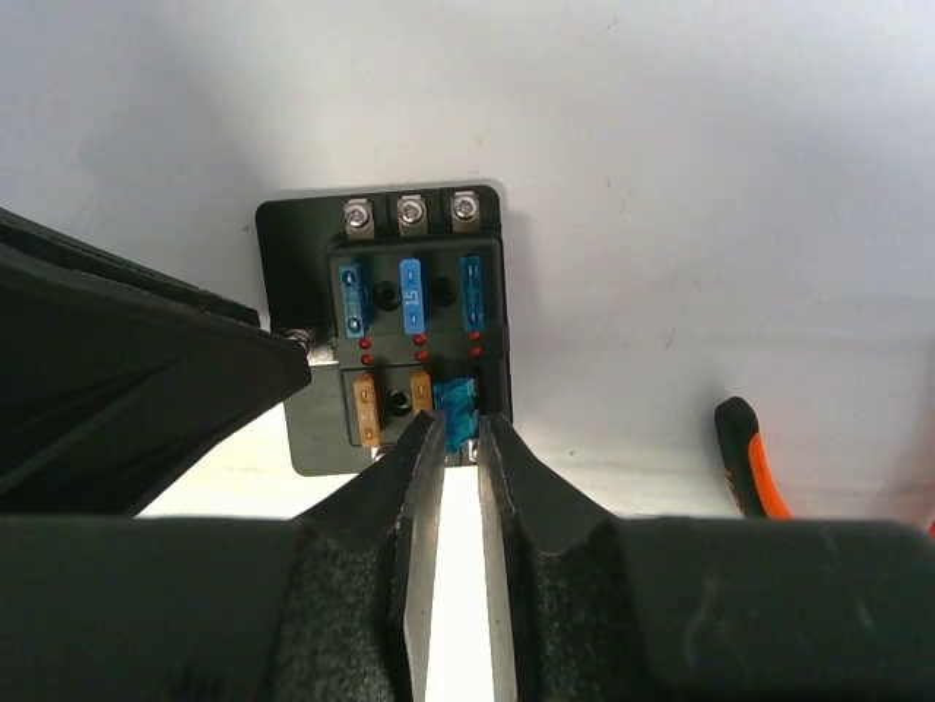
The blue fuse at [411, 269], left or right of the fingertips, and how much (centimetres)? Return JSON. Positive means right.
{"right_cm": -1.0}
How far to go forward till I'm level with the blue fuse at [411, 269] (centimetres)? Return JSON.
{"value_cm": 3.2}
